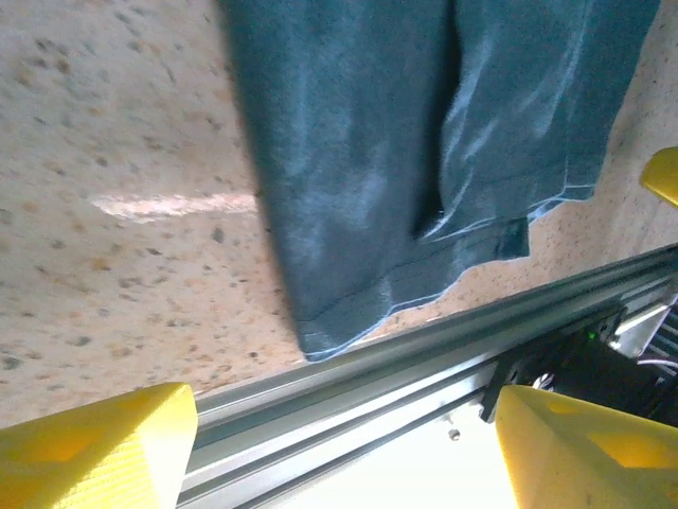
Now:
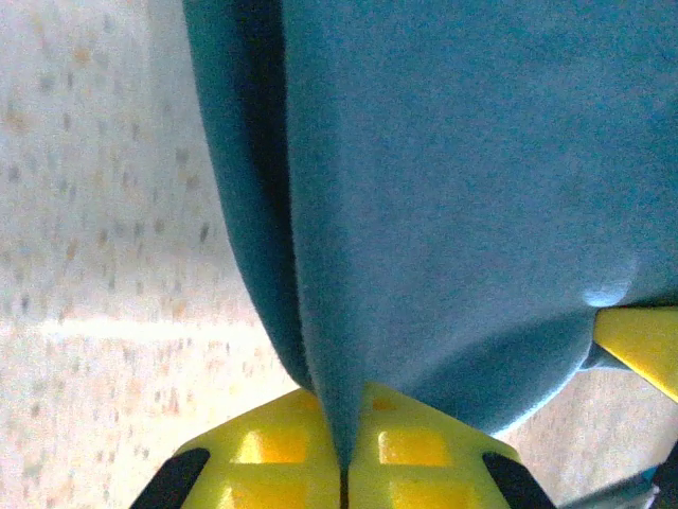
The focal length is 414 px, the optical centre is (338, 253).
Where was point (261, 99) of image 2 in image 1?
moved
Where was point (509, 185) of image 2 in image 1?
out of view
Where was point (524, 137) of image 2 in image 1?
out of view
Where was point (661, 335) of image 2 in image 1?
out of view
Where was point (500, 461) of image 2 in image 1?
on the gripper
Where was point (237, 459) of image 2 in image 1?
on the gripper
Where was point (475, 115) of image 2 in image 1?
out of view
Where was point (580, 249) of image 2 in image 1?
out of view
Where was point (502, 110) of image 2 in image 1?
out of view
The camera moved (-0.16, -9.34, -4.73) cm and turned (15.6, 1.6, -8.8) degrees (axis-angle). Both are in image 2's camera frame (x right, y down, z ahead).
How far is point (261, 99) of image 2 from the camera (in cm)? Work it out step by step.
In image 1: it moved, so can't triangulate
Depth ~ 9.9 cm
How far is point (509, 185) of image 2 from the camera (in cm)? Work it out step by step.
In image 1: out of view, so can't triangulate
Depth ~ 14.2 cm
